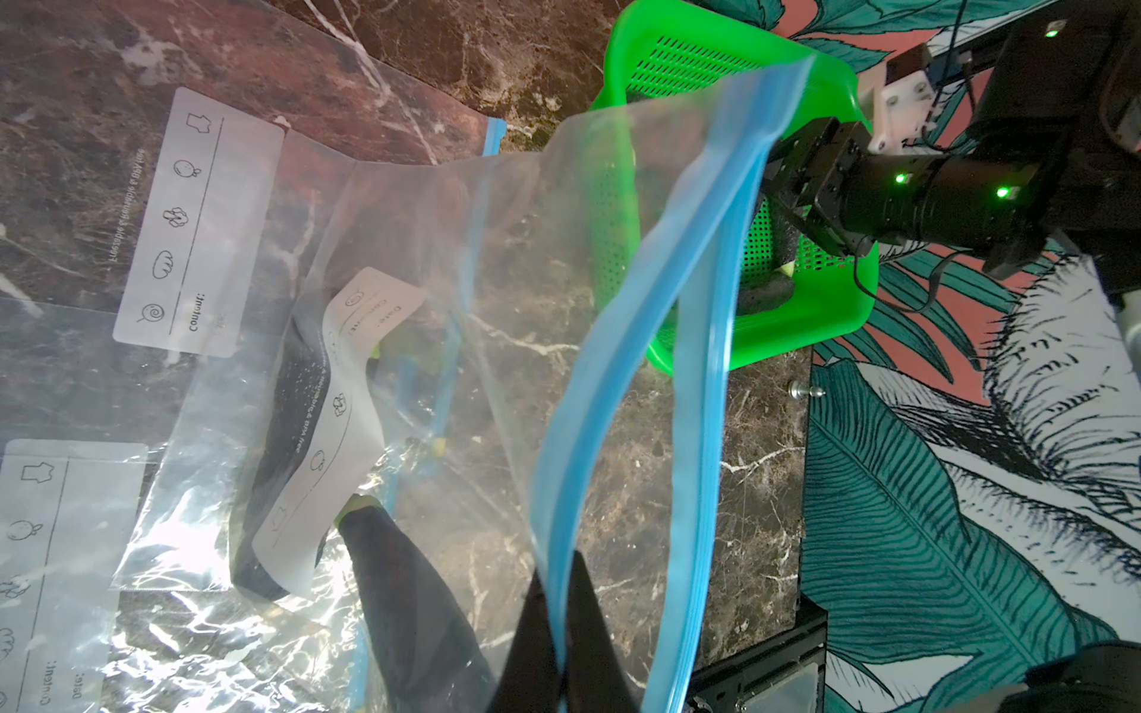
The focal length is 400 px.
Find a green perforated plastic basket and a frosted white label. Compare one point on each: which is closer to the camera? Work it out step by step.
Green perforated plastic basket: pixel (675, 48), depth ≈ 31.4 cm
Frosted white label: pixel (204, 218), depth ≈ 23.4 cm
Compare the depths: 23.4 < 31.4
Answer: frosted white label
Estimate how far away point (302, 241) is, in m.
0.259
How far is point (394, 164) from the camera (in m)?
0.287
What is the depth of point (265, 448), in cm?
24.5
